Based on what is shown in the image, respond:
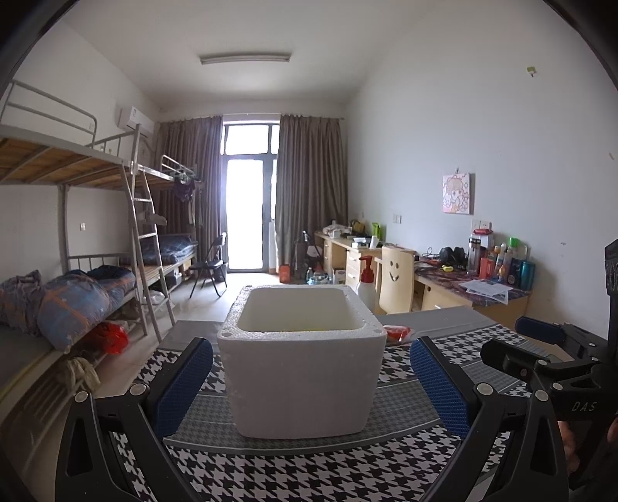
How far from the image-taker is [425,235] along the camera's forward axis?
188.9 centimetres

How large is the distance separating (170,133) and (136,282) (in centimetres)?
298.9

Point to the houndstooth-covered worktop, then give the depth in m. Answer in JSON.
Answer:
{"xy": [461, 348], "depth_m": 0.452}

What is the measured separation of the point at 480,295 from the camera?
80.0cm

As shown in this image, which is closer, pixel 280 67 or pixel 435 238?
pixel 435 238

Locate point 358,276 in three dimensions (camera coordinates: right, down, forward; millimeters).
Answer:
(413, 66, 2027)

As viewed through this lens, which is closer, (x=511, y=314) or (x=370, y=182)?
(x=511, y=314)

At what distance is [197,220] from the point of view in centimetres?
336.3

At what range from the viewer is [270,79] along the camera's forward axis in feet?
8.744

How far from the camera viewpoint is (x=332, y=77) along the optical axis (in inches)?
103.72

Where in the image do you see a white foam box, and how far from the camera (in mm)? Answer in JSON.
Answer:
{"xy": [303, 363], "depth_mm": 221}

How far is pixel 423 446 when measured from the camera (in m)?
0.221

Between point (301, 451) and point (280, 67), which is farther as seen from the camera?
point (280, 67)

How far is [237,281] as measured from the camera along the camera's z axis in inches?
137.40

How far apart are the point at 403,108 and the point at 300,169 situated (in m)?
2.057

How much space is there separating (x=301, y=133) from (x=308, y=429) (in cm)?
409.8

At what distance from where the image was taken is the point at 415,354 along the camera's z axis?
102 millimetres

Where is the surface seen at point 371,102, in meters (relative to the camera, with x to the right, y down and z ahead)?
(0.829, -2.260, 2.583)

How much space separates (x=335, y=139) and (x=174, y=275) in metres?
3.318
